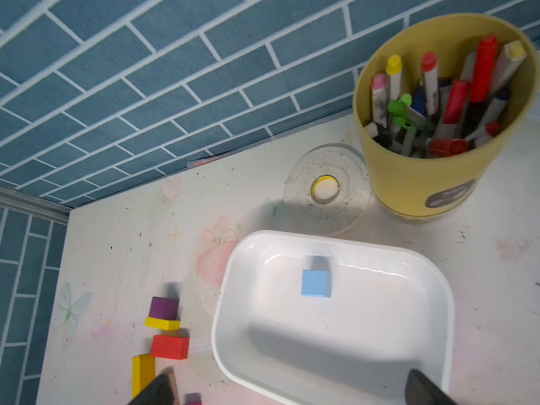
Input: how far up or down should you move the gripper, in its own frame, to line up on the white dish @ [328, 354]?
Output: Down 175 mm.
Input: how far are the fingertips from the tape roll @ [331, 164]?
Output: Roughly 325 mm.
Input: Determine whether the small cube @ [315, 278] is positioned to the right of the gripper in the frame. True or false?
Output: True.
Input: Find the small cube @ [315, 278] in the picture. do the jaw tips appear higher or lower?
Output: Lower.
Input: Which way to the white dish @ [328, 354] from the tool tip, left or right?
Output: Right.
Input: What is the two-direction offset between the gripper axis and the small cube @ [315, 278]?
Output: Right 38 mm; down 95 mm.
